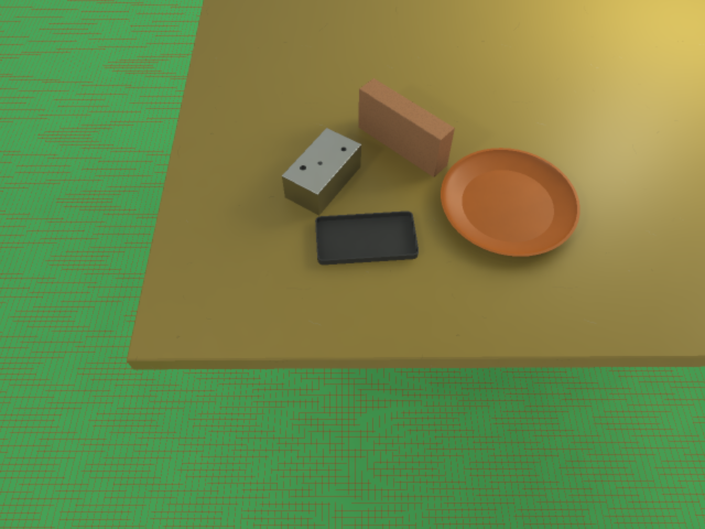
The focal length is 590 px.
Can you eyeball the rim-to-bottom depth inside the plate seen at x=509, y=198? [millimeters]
13

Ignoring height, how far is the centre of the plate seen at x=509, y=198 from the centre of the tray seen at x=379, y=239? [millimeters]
200

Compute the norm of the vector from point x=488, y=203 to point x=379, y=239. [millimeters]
160

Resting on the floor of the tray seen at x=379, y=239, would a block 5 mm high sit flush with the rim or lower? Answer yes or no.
yes

